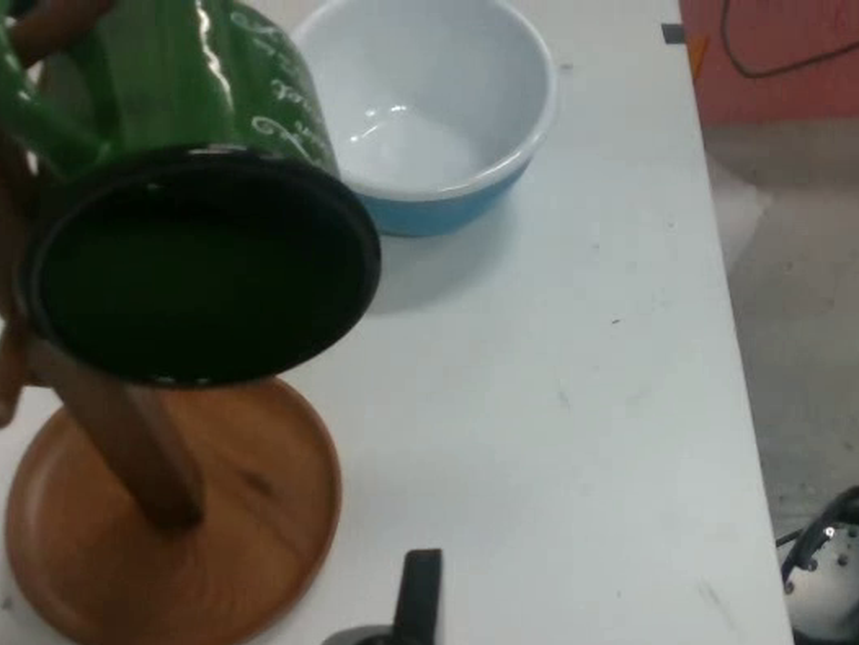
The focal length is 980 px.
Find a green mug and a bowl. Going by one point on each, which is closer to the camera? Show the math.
Green mug: at (203, 253), depth ≈ 29.5 cm
Bowl: at (435, 88), depth ≈ 57.6 cm
Depths: 29.5 < 57.6
Closer: green mug
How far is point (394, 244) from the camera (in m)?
0.55
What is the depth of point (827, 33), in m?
1.22
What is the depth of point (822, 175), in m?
1.33
